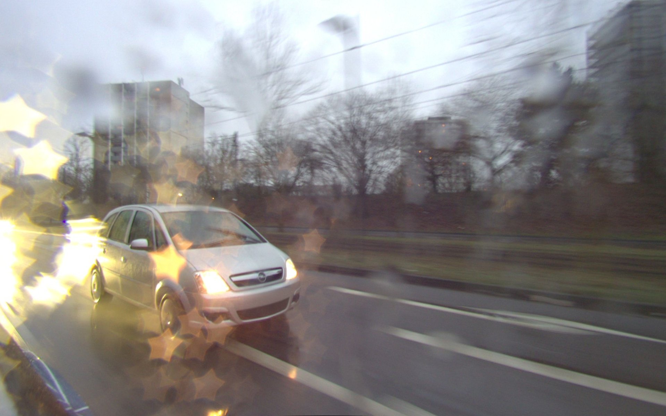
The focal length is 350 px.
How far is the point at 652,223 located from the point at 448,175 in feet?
59.8

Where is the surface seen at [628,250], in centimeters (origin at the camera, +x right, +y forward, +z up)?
(1006, 1158, -143)

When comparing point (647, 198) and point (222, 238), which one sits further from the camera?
point (647, 198)

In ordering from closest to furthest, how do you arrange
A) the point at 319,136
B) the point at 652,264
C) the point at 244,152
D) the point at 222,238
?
the point at 222,238 < the point at 652,264 < the point at 319,136 < the point at 244,152

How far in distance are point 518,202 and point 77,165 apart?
114ft

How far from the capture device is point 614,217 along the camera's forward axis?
23916 mm

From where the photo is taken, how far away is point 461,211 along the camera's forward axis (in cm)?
3142

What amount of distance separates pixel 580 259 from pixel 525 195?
24.5m

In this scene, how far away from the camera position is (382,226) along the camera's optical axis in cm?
3266

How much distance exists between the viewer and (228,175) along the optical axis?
166 feet

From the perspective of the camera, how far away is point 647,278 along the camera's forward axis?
21.4 feet

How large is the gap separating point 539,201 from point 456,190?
12.6 m

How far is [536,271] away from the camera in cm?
704

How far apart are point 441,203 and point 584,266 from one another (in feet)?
88.6

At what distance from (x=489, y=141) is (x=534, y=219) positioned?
6.88 meters

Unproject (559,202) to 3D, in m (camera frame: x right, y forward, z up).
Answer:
(18.82, 28.10, 0.36)

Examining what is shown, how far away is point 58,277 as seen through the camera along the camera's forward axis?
7728 millimetres

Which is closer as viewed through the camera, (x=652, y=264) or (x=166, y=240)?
(x=166, y=240)

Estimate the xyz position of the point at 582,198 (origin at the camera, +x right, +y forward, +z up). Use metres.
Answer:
(20.30, 27.58, 0.67)

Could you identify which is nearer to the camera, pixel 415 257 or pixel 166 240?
pixel 166 240

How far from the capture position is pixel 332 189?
160ft

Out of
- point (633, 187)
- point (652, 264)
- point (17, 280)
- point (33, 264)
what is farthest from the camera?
point (633, 187)

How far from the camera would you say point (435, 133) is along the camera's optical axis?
25.6 metres
